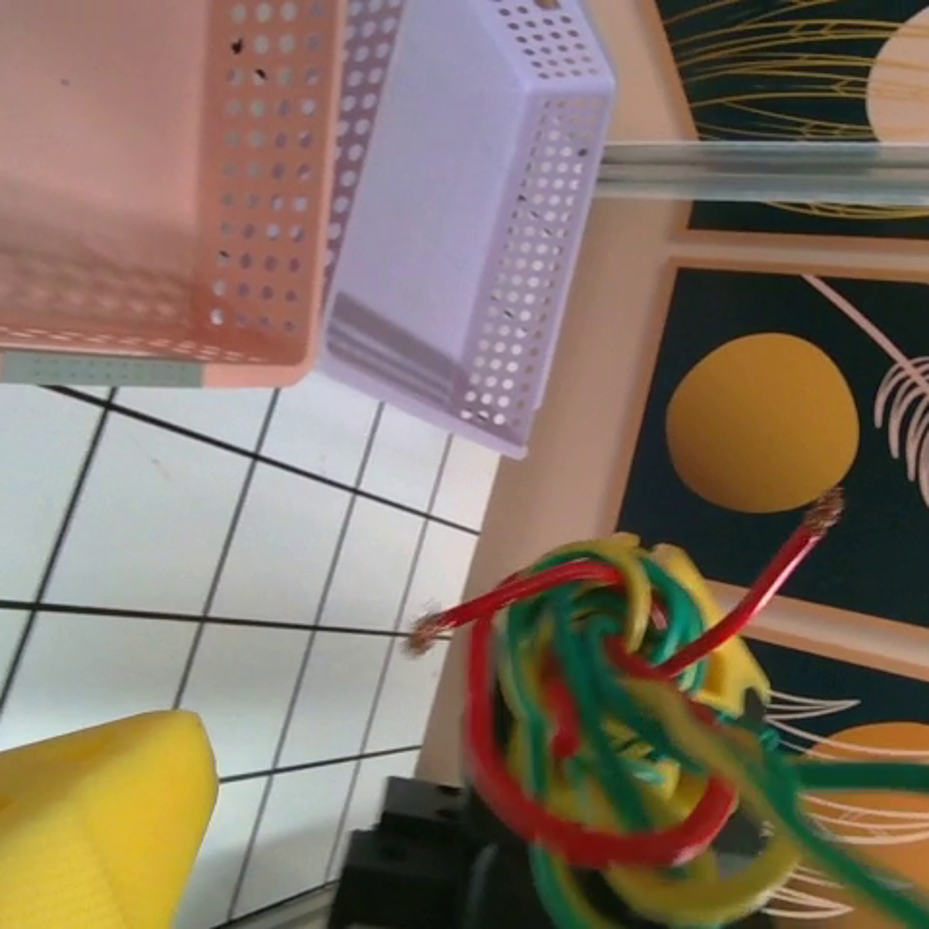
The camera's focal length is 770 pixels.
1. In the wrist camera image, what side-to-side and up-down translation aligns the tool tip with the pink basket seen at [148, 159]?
Left by 210 millimeters; up by 43 millimeters.
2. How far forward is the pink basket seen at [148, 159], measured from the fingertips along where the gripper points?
323 millimeters.
